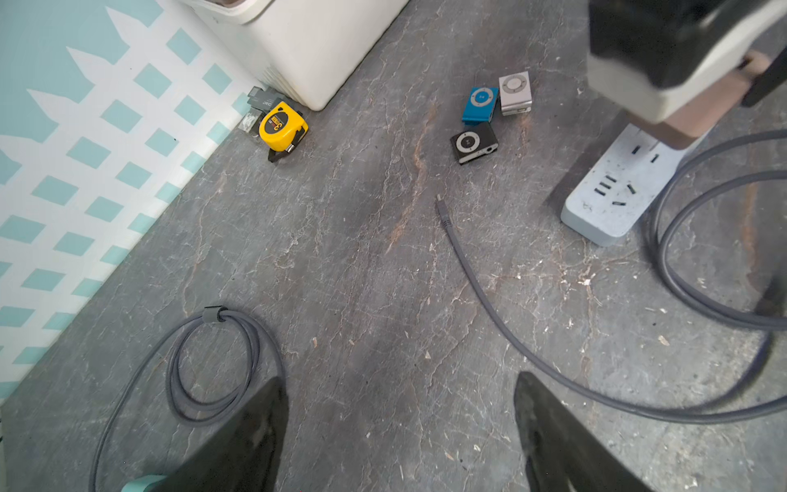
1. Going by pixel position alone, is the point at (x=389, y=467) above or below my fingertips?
Below
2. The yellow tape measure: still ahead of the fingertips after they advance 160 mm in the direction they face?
Yes
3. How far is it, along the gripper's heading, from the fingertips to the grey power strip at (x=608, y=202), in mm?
129
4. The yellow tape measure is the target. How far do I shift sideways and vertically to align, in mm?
146 left and 50 up
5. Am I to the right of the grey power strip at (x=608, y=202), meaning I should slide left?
No
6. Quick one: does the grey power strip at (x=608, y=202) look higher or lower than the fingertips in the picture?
Higher
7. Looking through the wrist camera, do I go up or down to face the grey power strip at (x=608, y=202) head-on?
up
